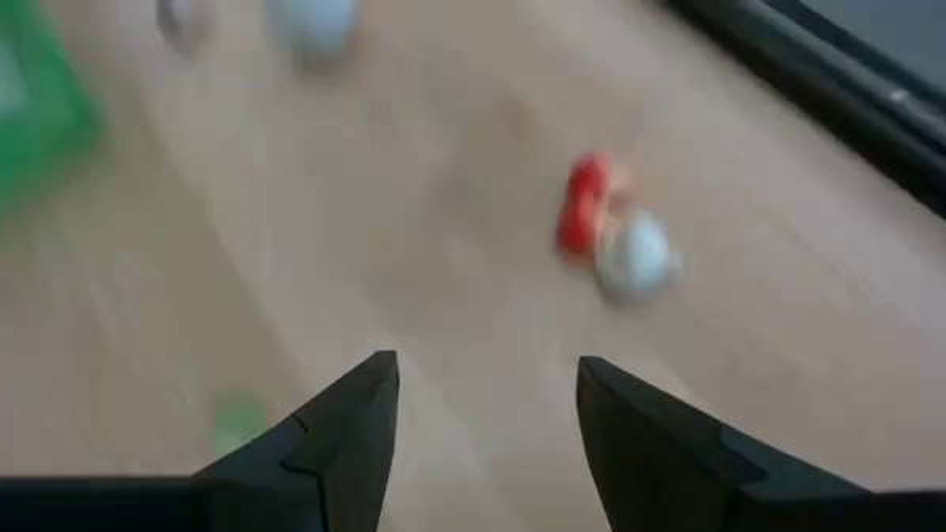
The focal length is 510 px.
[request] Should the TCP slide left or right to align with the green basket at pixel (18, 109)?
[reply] left
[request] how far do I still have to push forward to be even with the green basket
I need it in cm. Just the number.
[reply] 20
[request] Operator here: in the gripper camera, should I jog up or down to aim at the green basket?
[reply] up
